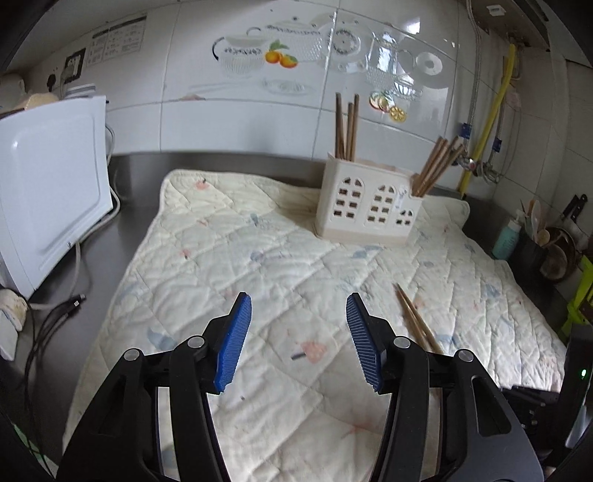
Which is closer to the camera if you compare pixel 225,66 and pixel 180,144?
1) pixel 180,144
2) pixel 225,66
2) pixel 225,66
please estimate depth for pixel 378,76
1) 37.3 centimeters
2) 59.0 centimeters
1) 37.3 centimeters
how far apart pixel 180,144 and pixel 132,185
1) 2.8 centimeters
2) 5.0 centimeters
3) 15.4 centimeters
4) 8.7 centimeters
3) 15.4 centimeters
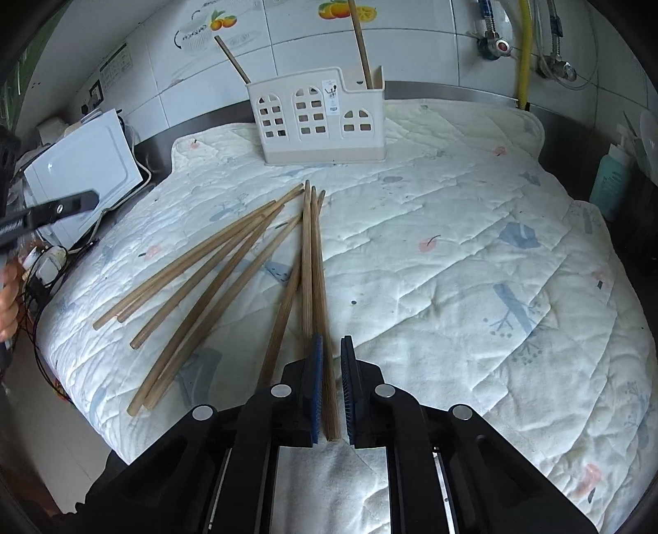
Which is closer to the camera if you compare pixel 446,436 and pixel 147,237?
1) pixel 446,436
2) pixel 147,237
1) pixel 446,436
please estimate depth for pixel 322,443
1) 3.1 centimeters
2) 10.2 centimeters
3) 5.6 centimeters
2) 10.2 centimeters
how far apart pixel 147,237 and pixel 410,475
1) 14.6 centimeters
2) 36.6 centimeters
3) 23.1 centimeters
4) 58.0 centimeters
2) 36.6 centimeters
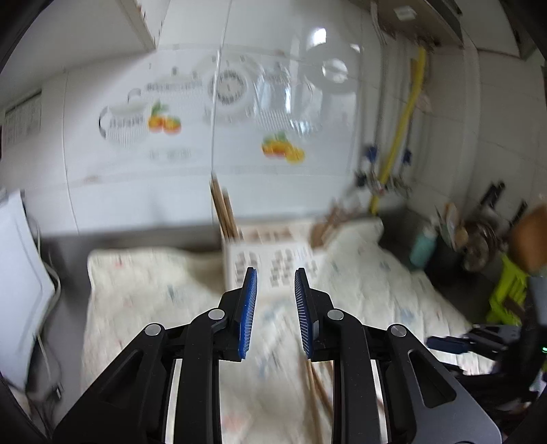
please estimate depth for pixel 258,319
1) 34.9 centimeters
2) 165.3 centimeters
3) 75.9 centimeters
1) 34.9 centimeters
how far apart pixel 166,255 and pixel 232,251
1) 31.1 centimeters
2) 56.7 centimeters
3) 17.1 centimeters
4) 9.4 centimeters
3) 17.1 centimeters
